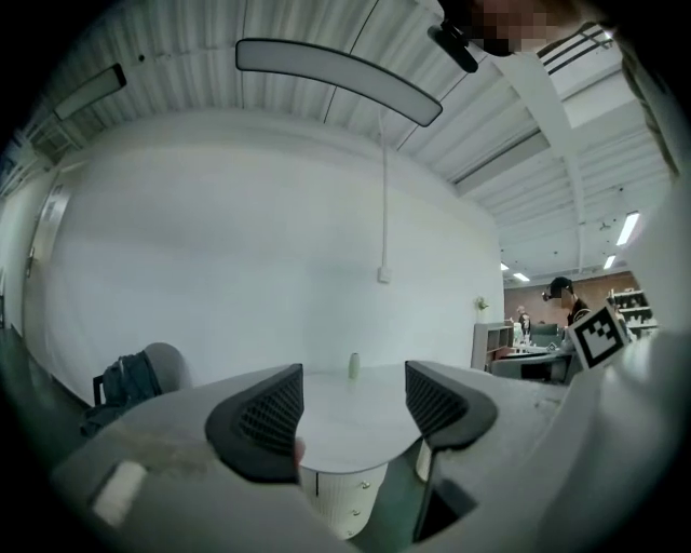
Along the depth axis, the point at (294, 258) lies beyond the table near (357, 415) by 0.38 meters.
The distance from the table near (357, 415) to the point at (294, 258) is 0.74 meters.
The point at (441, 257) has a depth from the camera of 1.24 meters.
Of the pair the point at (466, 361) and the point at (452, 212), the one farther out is the point at (452, 212).
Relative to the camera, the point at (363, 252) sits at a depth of 0.98 meters.
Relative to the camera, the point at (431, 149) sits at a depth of 1.22 meters.
